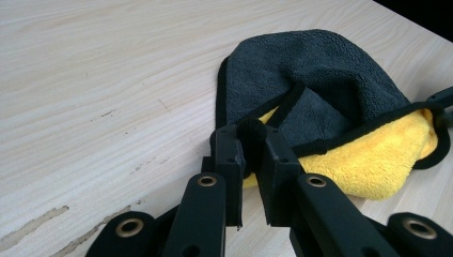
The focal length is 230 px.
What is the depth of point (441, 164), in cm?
23.5
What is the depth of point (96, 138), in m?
0.179
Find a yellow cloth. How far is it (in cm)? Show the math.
Pixel: (366, 165)
Endpoints: (364, 135), (389, 196)
Span in the image = √((389 − 364)² + (196 − 135)²) = 66 px
Actual span ≈ 5.1 cm
Depth = focal length × actual span ÷ span in the image = 230 × 5.1 ÷ 66 = 17.8 cm
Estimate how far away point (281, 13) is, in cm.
37.2
